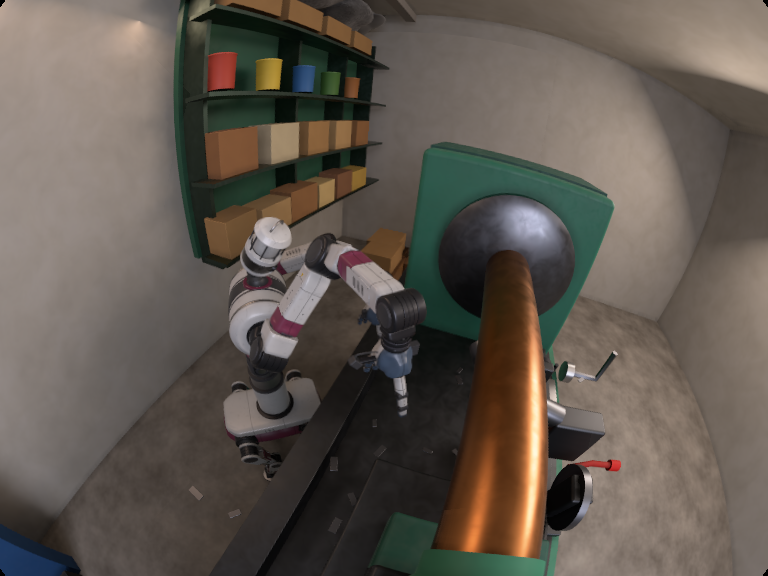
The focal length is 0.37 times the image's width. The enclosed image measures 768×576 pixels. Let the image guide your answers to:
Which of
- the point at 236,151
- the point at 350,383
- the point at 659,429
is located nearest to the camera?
the point at 350,383

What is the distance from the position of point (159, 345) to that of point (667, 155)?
18.743 ft

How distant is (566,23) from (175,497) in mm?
5087

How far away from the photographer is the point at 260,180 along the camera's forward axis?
2101 millimetres

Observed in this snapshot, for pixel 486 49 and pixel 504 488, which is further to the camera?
pixel 486 49

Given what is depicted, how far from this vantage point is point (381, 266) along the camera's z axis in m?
3.08

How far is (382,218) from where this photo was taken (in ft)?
12.98

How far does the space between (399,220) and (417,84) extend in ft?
6.09

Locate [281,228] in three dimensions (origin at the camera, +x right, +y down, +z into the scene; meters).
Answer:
(-0.298, -0.173, 0.787)

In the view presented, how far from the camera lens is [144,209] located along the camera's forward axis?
130.6 cm

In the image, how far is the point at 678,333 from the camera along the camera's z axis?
2.53 metres

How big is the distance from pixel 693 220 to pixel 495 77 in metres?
3.41

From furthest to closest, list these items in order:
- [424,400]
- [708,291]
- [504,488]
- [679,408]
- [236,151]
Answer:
[708,291] > [679,408] > [236,151] > [424,400] > [504,488]

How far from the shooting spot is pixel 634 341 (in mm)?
2726

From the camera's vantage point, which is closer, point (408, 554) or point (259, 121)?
point (408, 554)

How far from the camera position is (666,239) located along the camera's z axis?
257.4cm

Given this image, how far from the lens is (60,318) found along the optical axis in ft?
2.77

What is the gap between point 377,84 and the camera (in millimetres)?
2982

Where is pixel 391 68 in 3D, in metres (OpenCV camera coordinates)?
(0.093, -2.708, 2.816)

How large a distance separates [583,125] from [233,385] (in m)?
4.21

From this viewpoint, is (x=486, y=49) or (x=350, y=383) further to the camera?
(x=486, y=49)

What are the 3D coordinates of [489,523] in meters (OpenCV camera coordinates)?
(0.139, 0.310, 0.269)

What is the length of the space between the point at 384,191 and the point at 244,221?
8.071 feet
